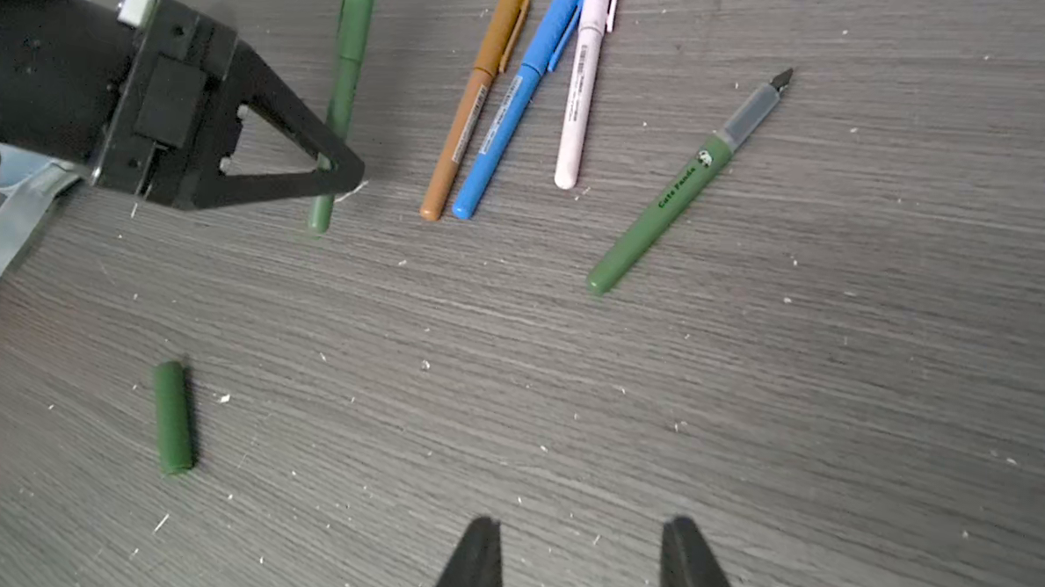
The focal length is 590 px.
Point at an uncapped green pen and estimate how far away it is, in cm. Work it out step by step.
Position in the image: (681, 195)
Edges: (592, 291), (790, 70)
Apparent size = √((790 − 592)² + (291 − 70)²) = 297 px
Real size ≈ 12.4 cm
Distance = focal length × real size / apparent size = 590 × 12.4 / 297 = 24.6 cm
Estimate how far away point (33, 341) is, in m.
0.394
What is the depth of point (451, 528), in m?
0.236
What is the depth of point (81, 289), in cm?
39.8
